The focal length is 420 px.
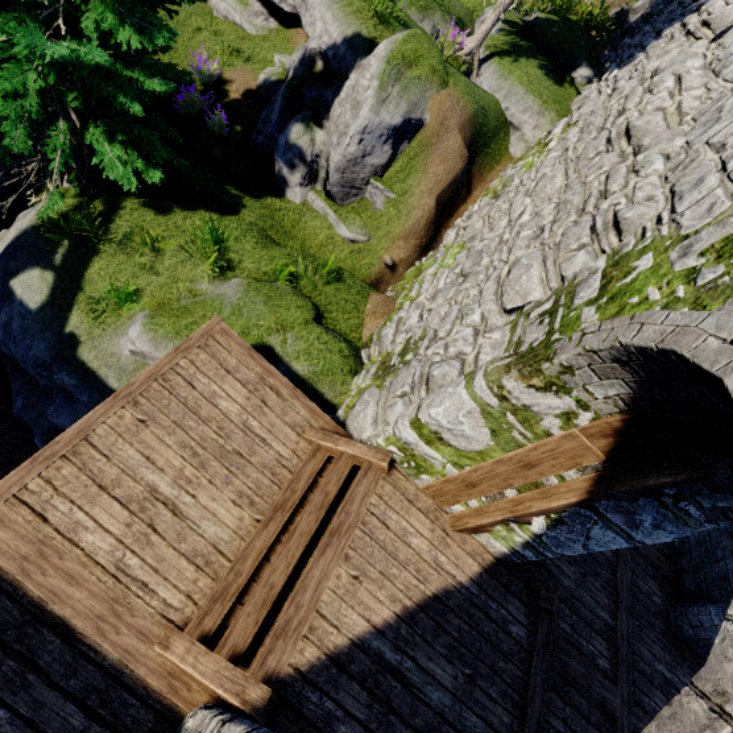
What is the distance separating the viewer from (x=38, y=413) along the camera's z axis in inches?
303

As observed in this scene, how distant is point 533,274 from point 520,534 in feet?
10.1

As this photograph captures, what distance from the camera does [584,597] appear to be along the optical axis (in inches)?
271

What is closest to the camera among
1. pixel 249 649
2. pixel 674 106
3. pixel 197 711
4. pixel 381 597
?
pixel 197 711

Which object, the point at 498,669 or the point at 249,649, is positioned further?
the point at 498,669

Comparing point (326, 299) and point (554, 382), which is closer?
point (554, 382)

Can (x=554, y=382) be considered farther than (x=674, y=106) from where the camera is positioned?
No

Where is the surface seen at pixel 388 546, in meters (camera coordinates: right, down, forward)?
(0.23, 1.96, 4.72)

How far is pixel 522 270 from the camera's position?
17.5 ft

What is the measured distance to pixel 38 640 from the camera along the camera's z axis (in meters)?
3.25

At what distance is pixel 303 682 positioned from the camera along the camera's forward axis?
3681mm

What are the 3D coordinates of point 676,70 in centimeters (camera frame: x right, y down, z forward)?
(476, -457, 651)

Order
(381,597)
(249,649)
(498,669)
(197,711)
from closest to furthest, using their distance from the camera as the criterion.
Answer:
(197,711)
(249,649)
(381,597)
(498,669)

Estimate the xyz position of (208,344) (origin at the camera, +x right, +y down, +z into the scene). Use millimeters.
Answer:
(-1973, -278, 5173)

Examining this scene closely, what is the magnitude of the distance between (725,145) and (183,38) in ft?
35.7

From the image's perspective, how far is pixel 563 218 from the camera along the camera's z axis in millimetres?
5609

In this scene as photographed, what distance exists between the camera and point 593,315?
3.73 m

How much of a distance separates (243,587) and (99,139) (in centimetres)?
717

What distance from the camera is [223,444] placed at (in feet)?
15.5

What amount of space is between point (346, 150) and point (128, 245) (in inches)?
166

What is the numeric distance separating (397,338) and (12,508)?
5.15 metres

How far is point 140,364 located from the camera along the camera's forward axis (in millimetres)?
6790

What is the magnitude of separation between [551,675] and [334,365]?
516cm
